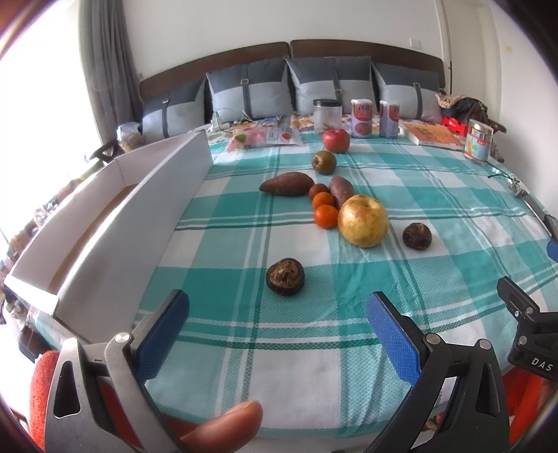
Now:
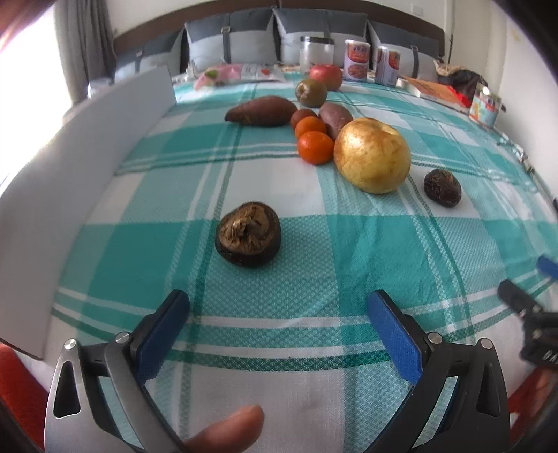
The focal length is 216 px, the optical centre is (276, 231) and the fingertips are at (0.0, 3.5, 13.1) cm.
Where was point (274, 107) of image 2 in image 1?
[297, 182]
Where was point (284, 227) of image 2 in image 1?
[306, 272]
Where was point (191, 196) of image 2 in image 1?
[244, 252]
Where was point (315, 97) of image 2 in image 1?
[327, 166]
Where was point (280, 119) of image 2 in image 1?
[301, 191]
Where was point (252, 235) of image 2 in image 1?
[289, 277]
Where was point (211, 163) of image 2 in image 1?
[255, 227]
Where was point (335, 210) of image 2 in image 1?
[337, 261]
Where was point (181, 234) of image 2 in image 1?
[241, 277]
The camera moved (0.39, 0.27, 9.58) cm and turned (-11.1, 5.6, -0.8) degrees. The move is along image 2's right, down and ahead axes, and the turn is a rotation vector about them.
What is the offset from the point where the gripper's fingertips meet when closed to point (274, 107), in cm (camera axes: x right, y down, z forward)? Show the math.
Match in image 1: (297, 182)
Lens distortion: too large to triangulate
Depth by eye ≈ 21.8 cm
Right of the camera ≈ -0.2 cm
Down from the camera ≈ -14.2 cm
From the fingertips = (right, down, depth) − fingertips = (-0.2, -14.2, 21.8) − (0.0, 3.5, 13.1) = (-0.2, -17.7, 8.7) cm
Between the fingers? no
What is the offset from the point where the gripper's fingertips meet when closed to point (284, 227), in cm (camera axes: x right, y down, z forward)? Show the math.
Match in image 1: (306, 272)
Lens distortion: small
With the camera's turn undone = (306, 272) rotated by (11.1, -5.6, 0.8) degrees = (284, 230)
Shift in y = 230 − 227 = 3 px, too small to triangulate
Depth by eye ≈ 14.1 cm
Right of the camera = (x − centre x) × depth ÷ focal length = (284 − 276) × 14.1 ÷ 216 = 0.5 cm
Down from the camera = (y − centre y) × depth ÷ focal length = (227 − 231) × 14.1 ÷ 216 = -0.3 cm
From the fingertips = (right, down, depth) − fingertips = (0.5, -0.3, 14.1) − (0.0, 3.5, 13.1) = (0.5, -3.8, 1.0) cm
Between the fingers? no
